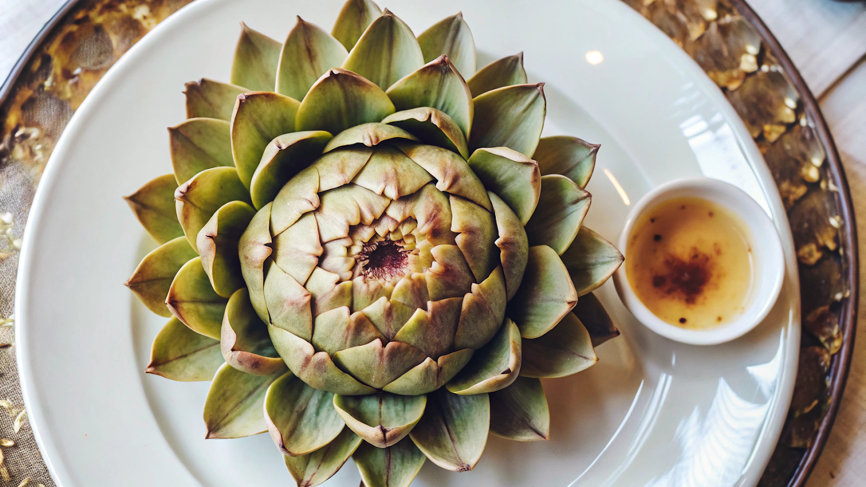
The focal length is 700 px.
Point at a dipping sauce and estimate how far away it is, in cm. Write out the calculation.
Pixel: (691, 263)
Edge pixels: (651, 208), (733, 319)
Apparent size = √((733 − 651)² + (319 − 208)²) = 138 px
Actual size ≈ 5.4 cm
Depth = focal length × actual size / apparent size = 700 × 5.4 / 138 = 27.4 cm
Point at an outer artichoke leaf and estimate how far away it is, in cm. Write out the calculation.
Pixel: (256, 258)
Edge pixels: (259, 210), (259, 317)
Apparent size = 317 − 210 = 107 px
Actual size ≈ 3.4 cm
Depth = focal length × actual size / apparent size = 700 × 3.4 / 107 = 22.2 cm
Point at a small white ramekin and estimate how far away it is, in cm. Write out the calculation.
Pixel: (759, 247)
Edge pixels: (712, 344), (715, 179)
Apparent size = √((715 − 712)² + (344 − 179)²) = 165 px
Actual size ≈ 6.1 cm
Depth = focal length × actual size / apparent size = 700 × 6.1 / 165 = 25.9 cm
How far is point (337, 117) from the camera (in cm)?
23.1
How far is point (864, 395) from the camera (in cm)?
29.7
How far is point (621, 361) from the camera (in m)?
0.27
